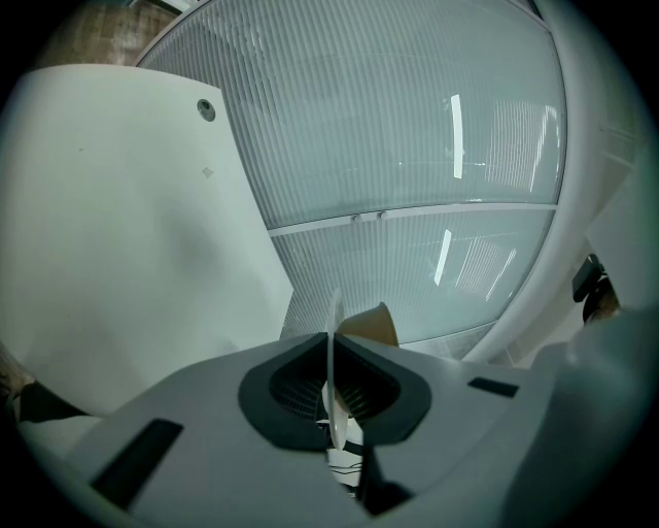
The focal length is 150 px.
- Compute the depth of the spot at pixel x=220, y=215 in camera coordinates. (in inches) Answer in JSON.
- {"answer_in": 12.3}
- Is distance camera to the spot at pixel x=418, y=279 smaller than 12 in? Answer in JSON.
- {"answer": false}
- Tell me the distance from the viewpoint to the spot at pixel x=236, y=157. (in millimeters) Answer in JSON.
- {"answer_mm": 355}
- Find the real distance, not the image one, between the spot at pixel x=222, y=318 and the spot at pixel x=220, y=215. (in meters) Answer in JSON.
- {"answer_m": 0.236}
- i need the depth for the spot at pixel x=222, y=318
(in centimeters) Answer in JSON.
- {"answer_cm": 29.1}
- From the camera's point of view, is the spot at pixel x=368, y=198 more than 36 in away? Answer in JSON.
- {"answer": false}
